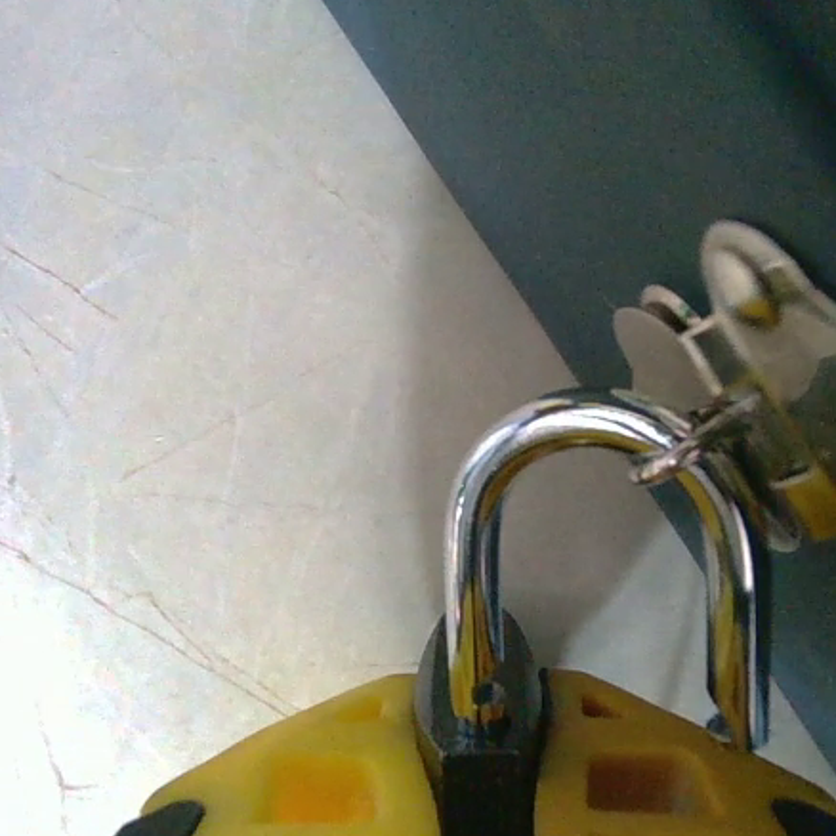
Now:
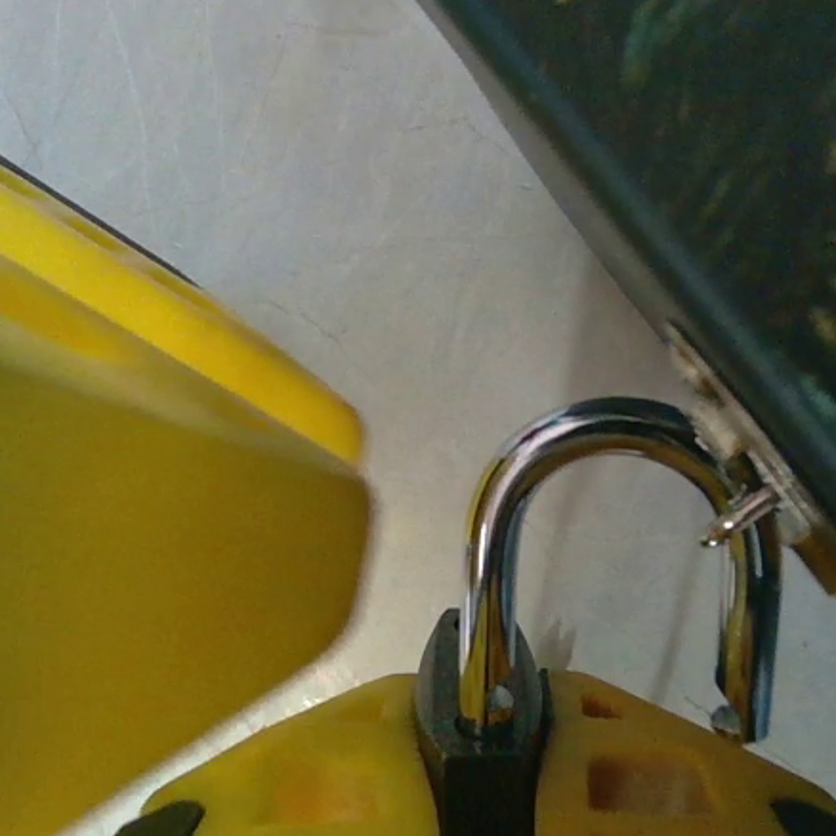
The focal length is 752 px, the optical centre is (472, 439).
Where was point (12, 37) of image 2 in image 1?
out of view
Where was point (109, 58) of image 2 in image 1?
out of view
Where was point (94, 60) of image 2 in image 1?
out of view
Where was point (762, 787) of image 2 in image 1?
on the gripper
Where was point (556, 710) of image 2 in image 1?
on the gripper
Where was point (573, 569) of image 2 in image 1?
[404, 273]
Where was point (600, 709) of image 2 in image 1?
on the gripper
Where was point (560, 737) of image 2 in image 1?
on the gripper
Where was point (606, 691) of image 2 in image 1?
on the gripper
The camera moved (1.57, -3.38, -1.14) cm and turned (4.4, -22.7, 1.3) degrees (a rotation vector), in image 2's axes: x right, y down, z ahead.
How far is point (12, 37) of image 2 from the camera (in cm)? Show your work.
Same point in image 1: out of view, so can't triangulate
Depth by eye ≈ 16.2 cm
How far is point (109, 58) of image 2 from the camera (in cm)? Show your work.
Same point in image 1: out of view, so can't triangulate
Depth by eye ≈ 15.1 cm
